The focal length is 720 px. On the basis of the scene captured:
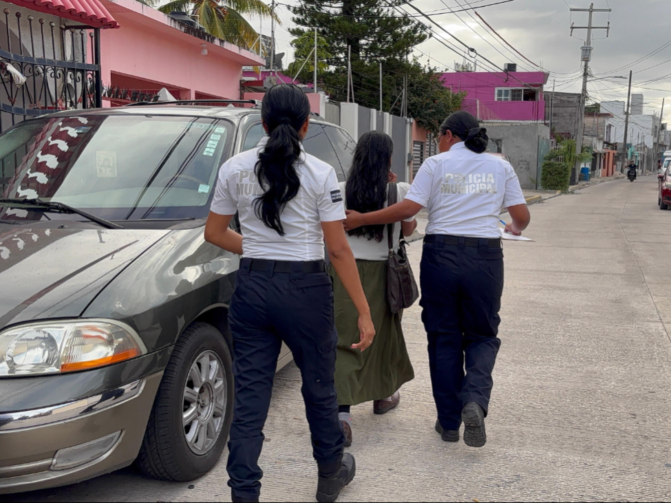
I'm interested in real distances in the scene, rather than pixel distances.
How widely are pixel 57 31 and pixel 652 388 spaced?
26.3 ft

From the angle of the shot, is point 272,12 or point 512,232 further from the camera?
point 272,12

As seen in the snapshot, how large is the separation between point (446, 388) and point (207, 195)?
1.68 m

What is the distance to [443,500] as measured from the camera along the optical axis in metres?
3.27

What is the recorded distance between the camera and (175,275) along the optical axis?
3.24 meters

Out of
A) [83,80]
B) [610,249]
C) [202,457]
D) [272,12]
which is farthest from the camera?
[272,12]

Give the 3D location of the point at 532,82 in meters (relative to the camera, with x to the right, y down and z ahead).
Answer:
(13.46, -11.53, 48.75)

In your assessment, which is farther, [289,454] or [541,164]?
[541,164]

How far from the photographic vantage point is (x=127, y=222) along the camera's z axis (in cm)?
366

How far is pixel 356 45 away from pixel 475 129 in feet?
87.7

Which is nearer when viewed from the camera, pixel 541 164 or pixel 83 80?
pixel 83 80

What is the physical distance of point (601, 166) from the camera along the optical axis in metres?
74.8

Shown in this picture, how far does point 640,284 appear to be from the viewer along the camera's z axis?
883cm

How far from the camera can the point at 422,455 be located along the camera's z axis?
3.80 m

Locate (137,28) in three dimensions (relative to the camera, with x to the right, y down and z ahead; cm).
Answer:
(-344, -389, 1267)

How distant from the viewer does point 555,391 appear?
4.81 metres

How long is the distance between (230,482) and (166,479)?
0.50 meters

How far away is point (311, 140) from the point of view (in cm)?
506

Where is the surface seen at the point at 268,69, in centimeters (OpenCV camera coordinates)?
(-248, -671, 2665)

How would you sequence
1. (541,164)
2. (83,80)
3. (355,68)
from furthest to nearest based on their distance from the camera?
(541,164) → (355,68) → (83,80)

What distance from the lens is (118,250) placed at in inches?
129

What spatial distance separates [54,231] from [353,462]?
181 centimetres

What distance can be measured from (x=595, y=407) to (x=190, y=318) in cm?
270
